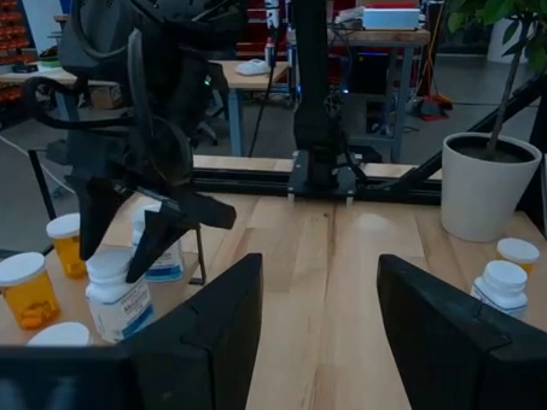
From where the picture was taken, the spot at (470, 270) is about fifty-three centimetres away.
From where the picture was taken, the spot at (207, 294) is about eight centimetres away.
From where the picture was taken, the spot at (314, 334) is about forty-four centimetres away.
